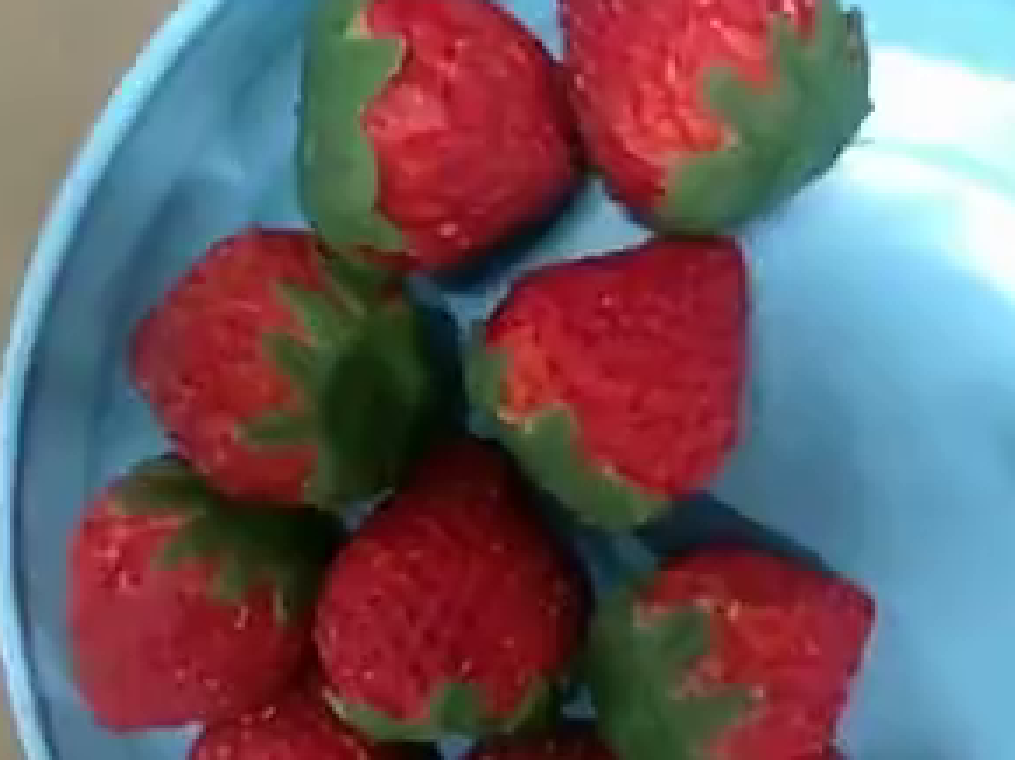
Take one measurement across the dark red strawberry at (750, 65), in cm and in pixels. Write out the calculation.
Actual span ≈ 3.2 cm
Edges: (572, 86), (867, 52)
Span in pixels = √((867 - 572)² + (86 - 52)²) = 297 px
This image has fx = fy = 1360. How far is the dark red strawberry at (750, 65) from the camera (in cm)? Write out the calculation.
Depth = focal length × actual span / span in pixels = 1360 × 3.2 / 297 = 14.7 cm
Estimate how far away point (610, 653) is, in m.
0.157
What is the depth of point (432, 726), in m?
0.158
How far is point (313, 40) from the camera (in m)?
0.140
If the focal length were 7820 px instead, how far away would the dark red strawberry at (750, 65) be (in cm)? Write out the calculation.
Depth = focal length × actual span / span in pixels = 7820 × 3.2 / 297 = 84.3 cm
